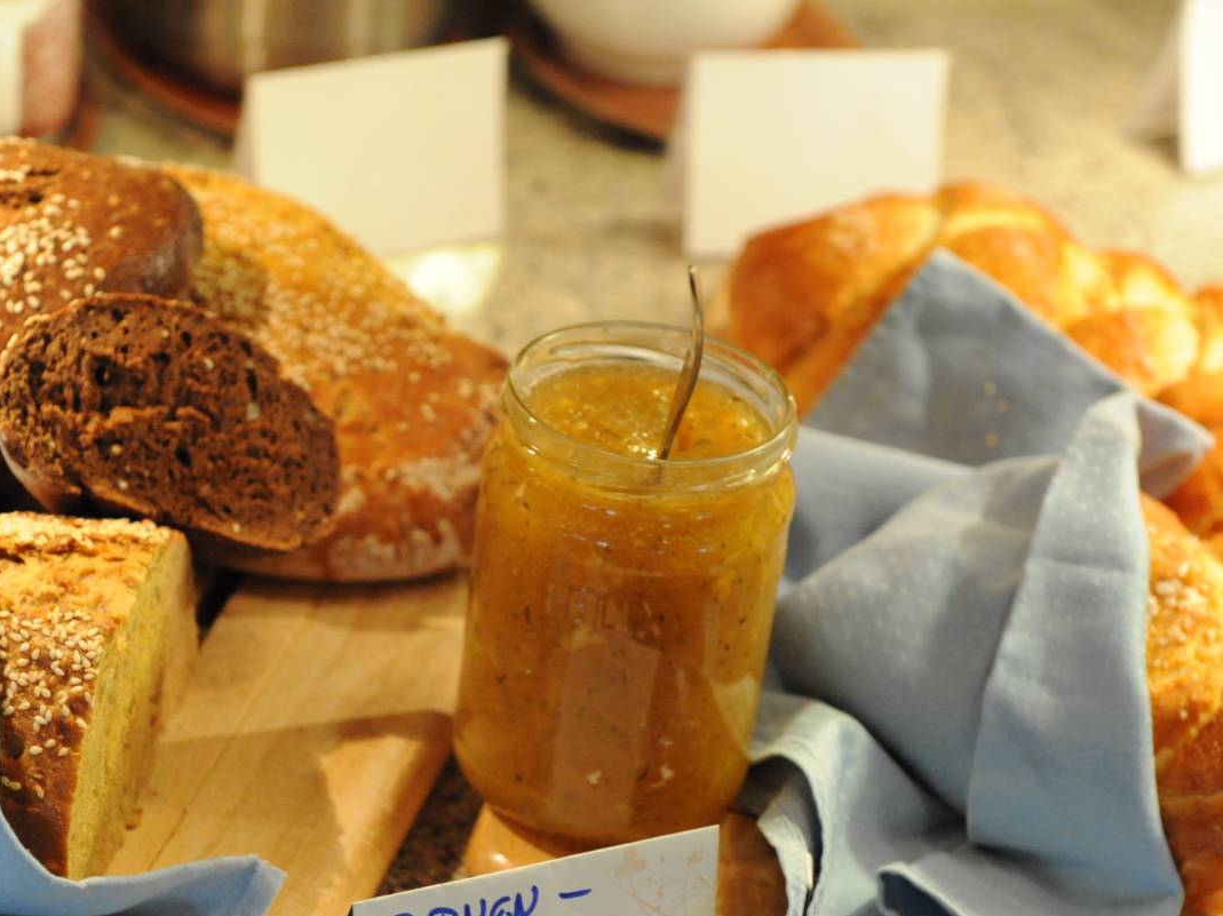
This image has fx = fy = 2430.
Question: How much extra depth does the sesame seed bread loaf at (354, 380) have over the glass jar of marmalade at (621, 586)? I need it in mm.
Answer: Approx. 158 mm

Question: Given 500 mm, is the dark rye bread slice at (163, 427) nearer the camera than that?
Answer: No

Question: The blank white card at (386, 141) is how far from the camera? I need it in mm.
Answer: Approx. 1001 mm

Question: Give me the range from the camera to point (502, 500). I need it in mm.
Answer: Approx. 673 mm

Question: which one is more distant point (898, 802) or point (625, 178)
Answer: Point (625, 178)

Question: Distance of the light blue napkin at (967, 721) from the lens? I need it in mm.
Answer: Approx. 711 mm

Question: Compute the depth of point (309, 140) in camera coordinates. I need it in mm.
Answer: Approx. 979 mm

